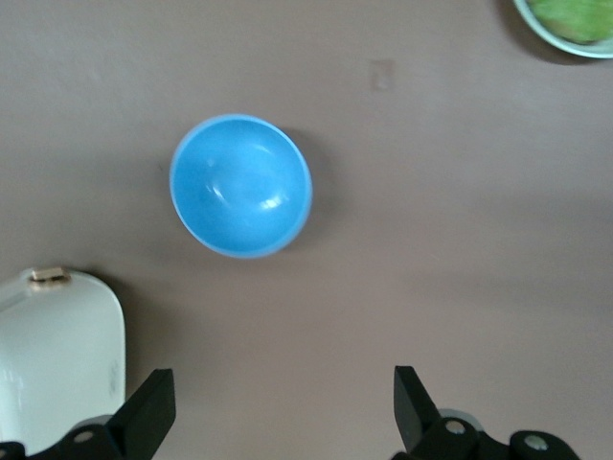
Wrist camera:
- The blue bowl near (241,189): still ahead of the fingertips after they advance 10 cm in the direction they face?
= yep
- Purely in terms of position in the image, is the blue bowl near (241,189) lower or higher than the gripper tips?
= higher
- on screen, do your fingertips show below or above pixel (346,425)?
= above
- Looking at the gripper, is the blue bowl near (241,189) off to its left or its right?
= left
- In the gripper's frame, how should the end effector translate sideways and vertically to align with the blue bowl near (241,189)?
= 6.2 cm left / 8.9 cm up
